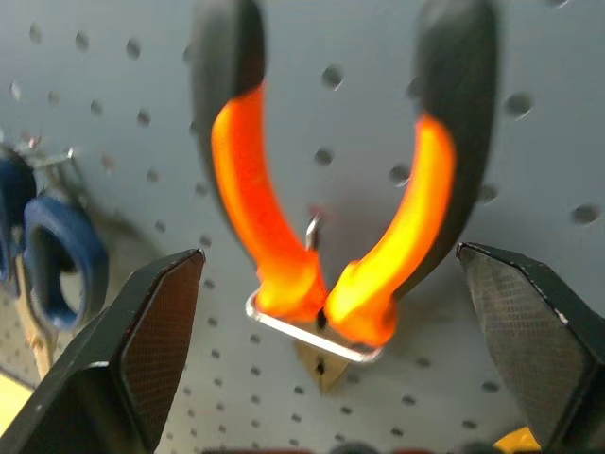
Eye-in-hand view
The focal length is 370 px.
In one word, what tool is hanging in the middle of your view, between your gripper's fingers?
Pliers

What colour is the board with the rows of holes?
The board is grey.

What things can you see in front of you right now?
I can see a tool with two padded handles, a blue-handled tool, a metal holder and a pegboard with rows of holes.

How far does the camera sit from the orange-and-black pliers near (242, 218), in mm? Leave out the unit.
83

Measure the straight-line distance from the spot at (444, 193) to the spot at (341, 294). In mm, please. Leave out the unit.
37

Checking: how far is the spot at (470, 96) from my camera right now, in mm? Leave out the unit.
60

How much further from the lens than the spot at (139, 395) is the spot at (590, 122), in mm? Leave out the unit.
29

